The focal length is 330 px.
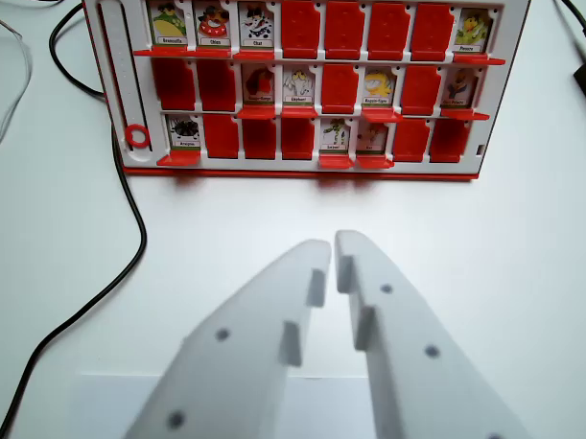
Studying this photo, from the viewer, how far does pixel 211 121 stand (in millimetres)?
265

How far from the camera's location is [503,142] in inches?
12.07

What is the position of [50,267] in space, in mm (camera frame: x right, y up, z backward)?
(-189, -38, -264)

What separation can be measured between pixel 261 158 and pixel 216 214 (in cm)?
6.1

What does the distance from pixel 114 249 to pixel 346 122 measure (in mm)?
212

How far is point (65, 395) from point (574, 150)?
0.465m

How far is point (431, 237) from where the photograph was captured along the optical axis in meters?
0.276

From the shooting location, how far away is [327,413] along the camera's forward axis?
9.28 inches

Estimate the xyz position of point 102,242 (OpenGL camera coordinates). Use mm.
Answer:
(-153, -18, -272)

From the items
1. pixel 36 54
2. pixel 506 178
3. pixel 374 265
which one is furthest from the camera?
pixel 36 54

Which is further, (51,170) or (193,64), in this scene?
(51,170)

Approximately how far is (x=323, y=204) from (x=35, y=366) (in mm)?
245

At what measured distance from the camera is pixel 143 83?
24.9cm

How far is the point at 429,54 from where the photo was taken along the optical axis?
23.6cm

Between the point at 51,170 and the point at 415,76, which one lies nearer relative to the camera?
the point at 415,76

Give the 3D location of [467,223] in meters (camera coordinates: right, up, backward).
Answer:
(0.148, -0.004, -0.280)

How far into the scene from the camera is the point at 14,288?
259 millimetres

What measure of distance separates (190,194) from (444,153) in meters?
0.220

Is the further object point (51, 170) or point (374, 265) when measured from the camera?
point (51, 170)

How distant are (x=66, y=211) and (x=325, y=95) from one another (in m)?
0.232

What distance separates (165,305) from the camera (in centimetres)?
25.6

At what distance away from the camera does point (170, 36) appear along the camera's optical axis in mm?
239

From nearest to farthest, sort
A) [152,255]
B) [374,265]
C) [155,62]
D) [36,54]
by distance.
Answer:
1. [374,265]
2. [155,62]
3. [152,255]
4. [36,54]
